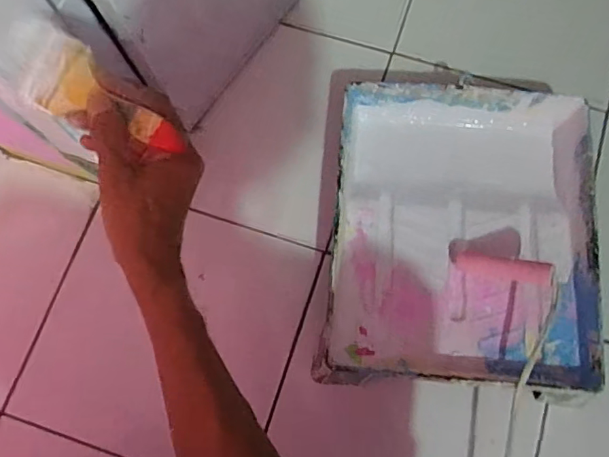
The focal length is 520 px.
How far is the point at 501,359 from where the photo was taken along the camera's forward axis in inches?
21.33

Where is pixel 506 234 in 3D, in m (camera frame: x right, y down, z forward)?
(0.240, 0.007, 0.604)

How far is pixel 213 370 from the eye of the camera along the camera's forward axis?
373 mm

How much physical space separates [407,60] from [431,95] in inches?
4.75

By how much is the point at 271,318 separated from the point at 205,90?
11.97 inches

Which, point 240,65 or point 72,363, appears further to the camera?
point 240,65

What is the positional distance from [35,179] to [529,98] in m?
0.634

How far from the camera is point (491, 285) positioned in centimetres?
57.9

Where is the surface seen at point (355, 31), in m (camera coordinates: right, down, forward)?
(0.072, -0.274, 0.718)

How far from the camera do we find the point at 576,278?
0.567m

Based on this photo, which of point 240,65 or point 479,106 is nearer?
point 479,106

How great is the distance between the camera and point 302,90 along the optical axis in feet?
2.293

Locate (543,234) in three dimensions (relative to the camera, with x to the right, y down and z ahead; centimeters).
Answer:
(28.4, 0.7, 60.4)

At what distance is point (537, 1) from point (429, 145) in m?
0.423

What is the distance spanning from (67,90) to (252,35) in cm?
36.6

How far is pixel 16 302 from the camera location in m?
0.651

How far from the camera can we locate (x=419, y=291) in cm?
58.3

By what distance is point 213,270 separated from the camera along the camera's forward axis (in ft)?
2.083

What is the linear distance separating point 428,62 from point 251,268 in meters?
0.374

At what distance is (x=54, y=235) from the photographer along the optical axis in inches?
26.02
